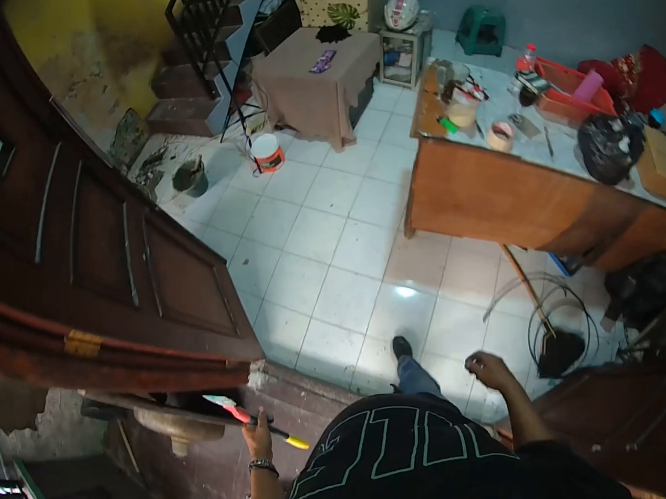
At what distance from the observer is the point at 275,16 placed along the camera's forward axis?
2450 millimetres

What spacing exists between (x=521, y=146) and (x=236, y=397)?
154.2 cm

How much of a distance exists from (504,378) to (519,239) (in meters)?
0.944

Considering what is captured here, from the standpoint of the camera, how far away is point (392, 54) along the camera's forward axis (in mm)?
1984

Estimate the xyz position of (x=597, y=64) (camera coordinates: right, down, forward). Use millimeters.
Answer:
(1966, -1500, 1302)

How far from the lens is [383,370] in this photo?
141.9 cm

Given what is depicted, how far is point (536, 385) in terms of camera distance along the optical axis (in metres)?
1.202

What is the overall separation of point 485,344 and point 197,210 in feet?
6.672

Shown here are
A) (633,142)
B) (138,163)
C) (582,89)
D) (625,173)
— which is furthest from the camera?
(138,163)

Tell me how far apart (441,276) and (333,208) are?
74.8cm

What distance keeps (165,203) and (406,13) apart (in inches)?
88.41

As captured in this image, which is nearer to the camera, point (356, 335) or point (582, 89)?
point (582, 89)

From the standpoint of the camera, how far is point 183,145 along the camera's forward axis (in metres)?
2.328

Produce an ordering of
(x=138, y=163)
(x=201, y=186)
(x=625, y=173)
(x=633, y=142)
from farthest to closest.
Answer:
1. (x=138, y=163)
2. (x=201, y=186)
3. (x=625, y=173)
4. (x=633, y=142)

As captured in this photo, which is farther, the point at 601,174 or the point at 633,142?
the point at 601,174

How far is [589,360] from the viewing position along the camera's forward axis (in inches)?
46.03

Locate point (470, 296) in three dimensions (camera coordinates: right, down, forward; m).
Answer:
(0.723, 0.256, 1.467)

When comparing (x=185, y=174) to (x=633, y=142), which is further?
(x=185, y=174)

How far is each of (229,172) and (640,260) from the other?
279.6cm

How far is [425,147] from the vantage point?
88.6cm

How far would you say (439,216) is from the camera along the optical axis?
46.76 inches

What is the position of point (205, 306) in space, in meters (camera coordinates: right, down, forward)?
(-0.515, 0.222, 1.109)

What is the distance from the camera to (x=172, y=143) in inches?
94.45
